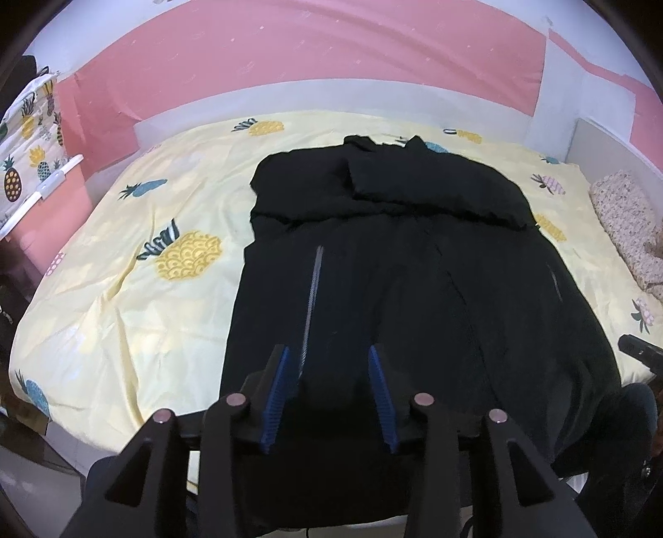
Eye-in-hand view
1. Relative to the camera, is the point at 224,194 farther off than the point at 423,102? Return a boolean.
False
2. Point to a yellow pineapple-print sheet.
145,311
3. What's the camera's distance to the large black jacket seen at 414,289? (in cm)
Roughly 24.7cm from the viewpoint.
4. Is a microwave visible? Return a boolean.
False
